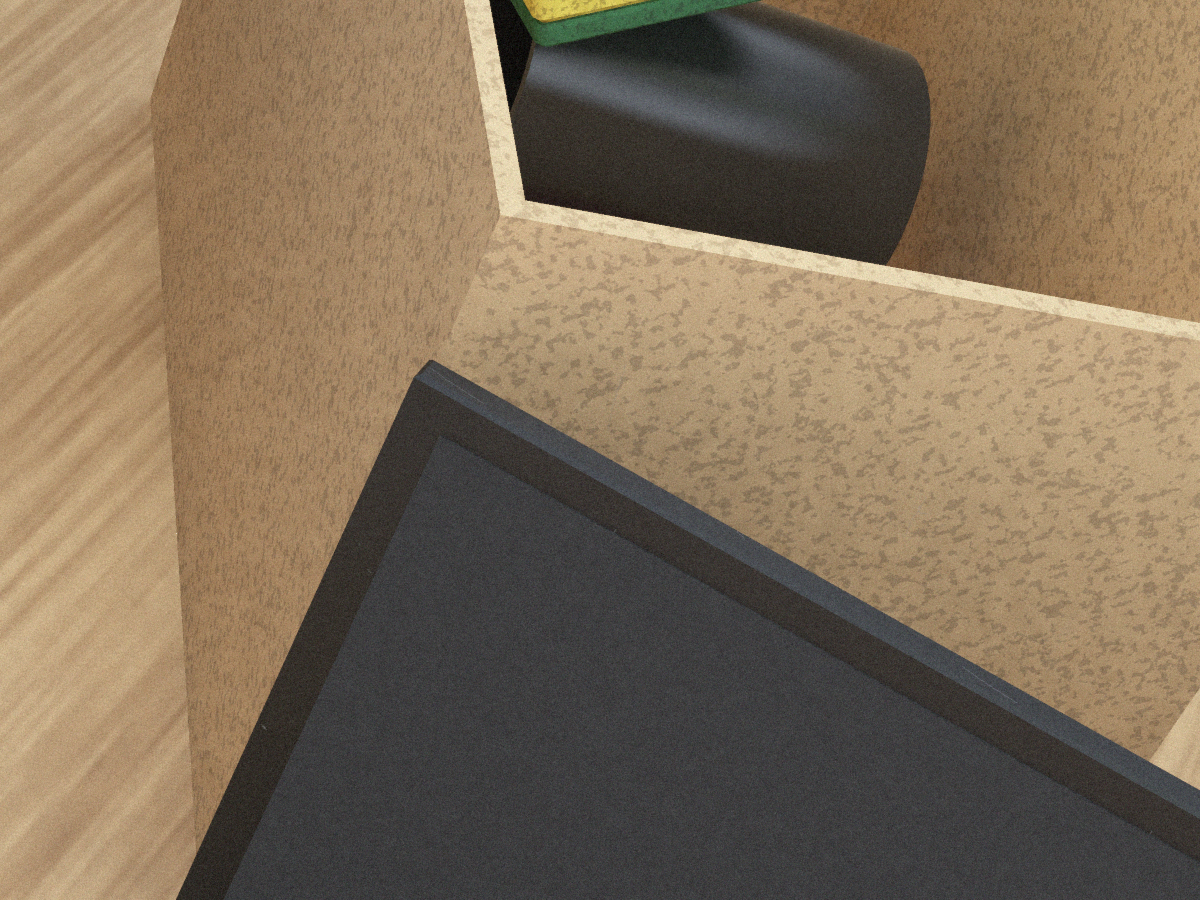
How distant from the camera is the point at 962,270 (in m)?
0.884

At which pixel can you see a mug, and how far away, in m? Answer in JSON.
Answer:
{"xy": [724, 127], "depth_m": 0.821}

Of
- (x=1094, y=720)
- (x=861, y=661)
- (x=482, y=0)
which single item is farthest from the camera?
(x=1094, y=720)

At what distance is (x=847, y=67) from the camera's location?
2.761ft

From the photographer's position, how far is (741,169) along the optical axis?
0.825 m

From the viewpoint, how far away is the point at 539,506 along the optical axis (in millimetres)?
607

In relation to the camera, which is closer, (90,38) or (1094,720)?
(1094,720)

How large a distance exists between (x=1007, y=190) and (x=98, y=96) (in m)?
0.272

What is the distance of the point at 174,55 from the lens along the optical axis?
0.942 meters

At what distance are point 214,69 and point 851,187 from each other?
0.178m

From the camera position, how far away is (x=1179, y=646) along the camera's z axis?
28.90 inches

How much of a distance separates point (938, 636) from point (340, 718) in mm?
148

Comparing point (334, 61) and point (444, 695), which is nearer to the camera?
point (444, 695)

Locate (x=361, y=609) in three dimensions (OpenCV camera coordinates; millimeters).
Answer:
(-45, 30, 629)

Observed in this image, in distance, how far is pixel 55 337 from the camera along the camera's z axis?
2.889 ft

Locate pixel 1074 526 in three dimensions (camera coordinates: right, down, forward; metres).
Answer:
(0.101, 0.016, 0.701)

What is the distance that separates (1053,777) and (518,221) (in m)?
0.143

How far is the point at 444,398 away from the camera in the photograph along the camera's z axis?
60.4 cm
